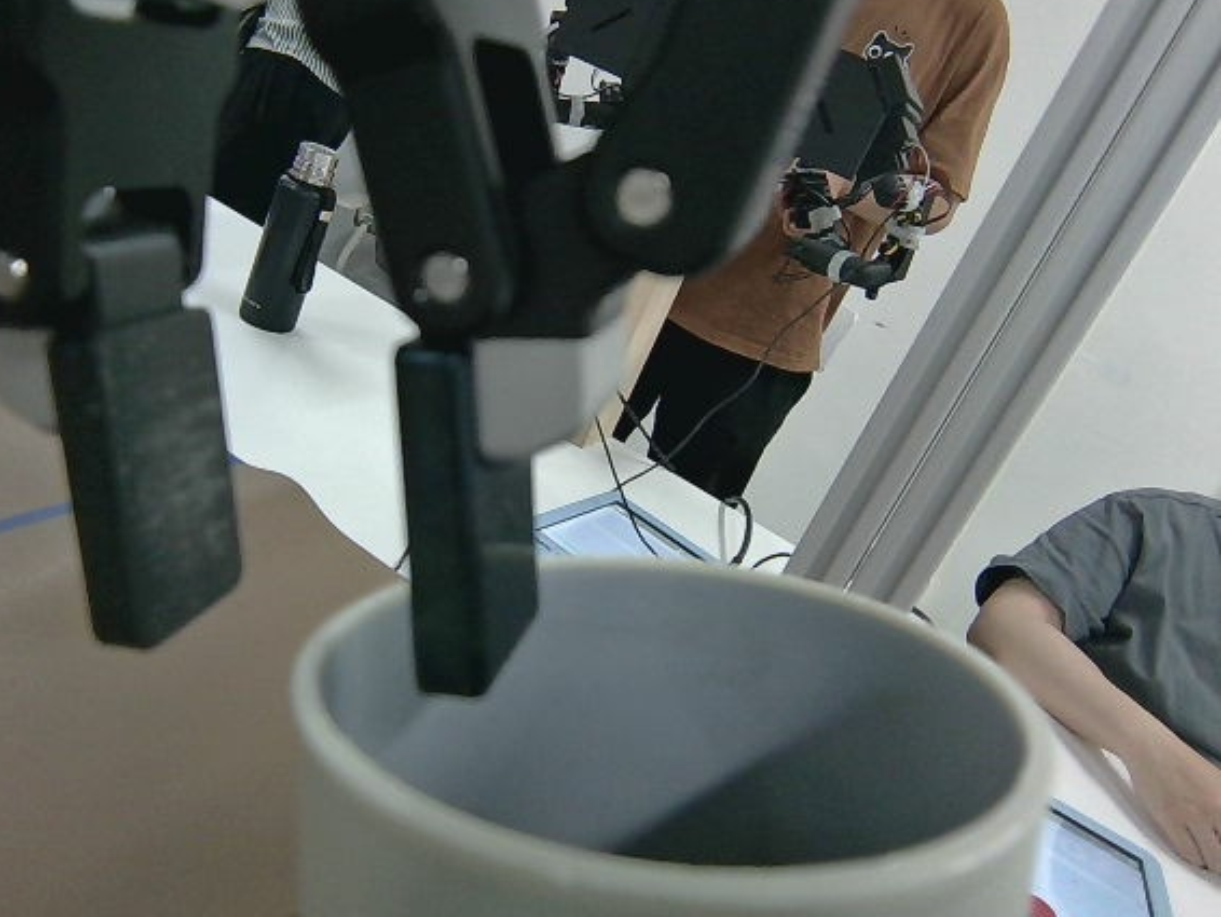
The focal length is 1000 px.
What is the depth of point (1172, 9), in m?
0.40
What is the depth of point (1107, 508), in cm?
126.6
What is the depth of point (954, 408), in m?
0.47
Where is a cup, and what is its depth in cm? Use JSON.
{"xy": [706, 738], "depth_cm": 15.4}
